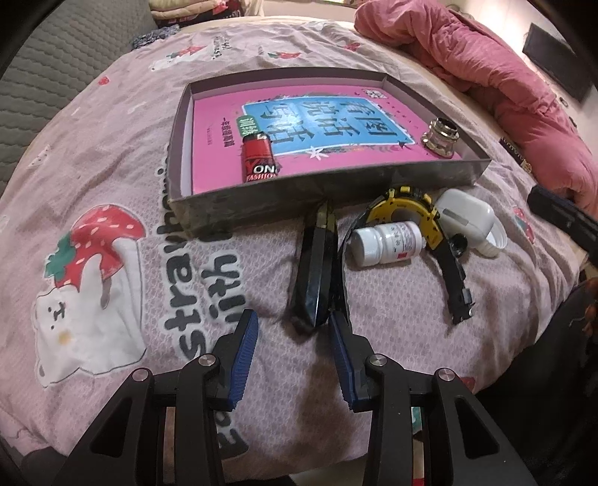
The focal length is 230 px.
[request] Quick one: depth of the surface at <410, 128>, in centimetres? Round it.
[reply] 22
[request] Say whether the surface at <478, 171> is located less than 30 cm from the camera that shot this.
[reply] yes
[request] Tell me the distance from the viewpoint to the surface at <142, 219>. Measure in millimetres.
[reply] 143
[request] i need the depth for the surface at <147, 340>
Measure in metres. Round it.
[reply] 0.10
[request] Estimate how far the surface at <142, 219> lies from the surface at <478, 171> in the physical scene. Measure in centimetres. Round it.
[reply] 32
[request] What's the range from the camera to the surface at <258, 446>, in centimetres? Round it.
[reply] 9
